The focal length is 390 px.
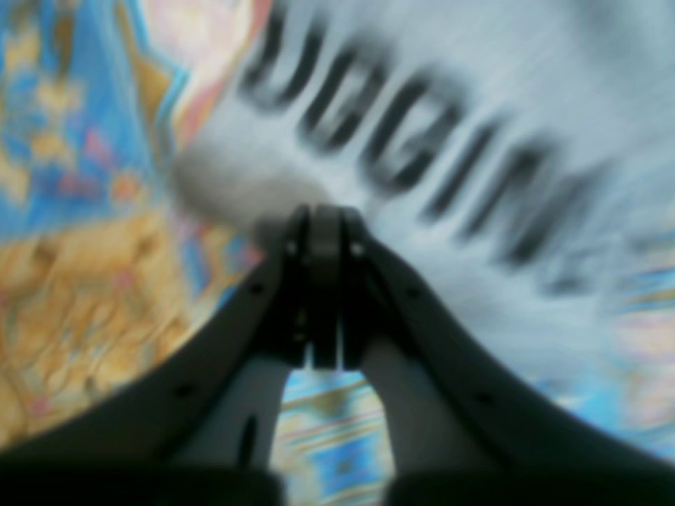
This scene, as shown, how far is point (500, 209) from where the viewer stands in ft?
0.547

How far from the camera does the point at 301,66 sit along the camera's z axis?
0.140m

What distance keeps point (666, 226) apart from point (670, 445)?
0.129 m

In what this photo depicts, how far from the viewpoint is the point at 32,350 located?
0.464ft

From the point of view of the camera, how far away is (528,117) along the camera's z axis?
16.1 cm

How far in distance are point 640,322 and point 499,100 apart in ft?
0.441

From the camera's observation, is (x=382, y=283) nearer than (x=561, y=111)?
Yes

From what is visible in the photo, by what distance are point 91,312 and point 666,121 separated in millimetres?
257

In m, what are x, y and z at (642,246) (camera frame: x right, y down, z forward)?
(0.144, -0.003, 0.185)

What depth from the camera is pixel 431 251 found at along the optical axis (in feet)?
0.540

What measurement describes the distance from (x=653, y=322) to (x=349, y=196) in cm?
17.0

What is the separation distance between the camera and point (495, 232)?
6.64 inches

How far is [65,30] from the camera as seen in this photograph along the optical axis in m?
0.123

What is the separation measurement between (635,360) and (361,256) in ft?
0.617

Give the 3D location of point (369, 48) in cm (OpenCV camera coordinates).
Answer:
(1.2, -7.6, 14.4)

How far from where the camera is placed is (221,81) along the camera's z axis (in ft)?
0.444

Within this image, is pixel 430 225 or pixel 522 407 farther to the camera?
pixel 430 225

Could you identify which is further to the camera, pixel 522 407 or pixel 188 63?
pixel 188 63

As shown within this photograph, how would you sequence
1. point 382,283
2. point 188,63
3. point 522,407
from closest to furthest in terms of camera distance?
point 522,407
point 382,283
point 188,63

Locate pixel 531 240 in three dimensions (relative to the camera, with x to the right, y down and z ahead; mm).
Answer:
(86, -5, 173)

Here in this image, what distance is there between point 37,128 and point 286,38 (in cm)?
9.0

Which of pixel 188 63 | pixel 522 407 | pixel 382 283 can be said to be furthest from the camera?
pixel 188 63

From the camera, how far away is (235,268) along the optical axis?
150mm
